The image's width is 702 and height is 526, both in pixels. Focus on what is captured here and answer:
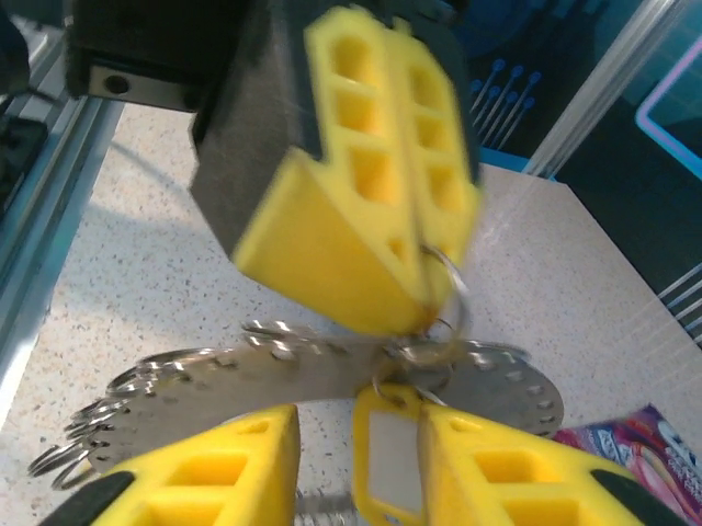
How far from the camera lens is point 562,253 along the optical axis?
58.5 centimetres

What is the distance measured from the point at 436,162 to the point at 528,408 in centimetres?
6.7

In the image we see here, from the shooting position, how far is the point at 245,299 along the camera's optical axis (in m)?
0.347

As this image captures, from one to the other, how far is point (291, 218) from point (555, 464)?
5.8cm

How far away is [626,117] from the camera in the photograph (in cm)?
68.4

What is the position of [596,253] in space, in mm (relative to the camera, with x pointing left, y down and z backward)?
(-355, -20, -621)

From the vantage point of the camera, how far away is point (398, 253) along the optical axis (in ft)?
0.263

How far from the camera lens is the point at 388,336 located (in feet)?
0.282

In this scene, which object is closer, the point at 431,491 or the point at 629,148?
the point at 431,491

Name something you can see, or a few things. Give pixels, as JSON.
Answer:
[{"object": "large flat grey metal keyring", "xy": [274, 378]}, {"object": "yellow-tagged key", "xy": [388, 466]}]

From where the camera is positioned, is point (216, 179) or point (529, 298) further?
point (529, 298)

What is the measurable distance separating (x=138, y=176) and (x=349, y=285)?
389 millimetres

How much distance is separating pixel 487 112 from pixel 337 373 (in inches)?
28.66

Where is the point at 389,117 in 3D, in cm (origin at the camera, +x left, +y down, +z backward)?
(-0.7, -2.9, -8.4)

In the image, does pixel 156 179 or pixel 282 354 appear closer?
pixel 282 354

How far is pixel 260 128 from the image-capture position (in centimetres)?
7.8

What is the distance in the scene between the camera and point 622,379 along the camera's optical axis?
1.458 feet

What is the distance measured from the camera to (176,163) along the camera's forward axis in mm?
433
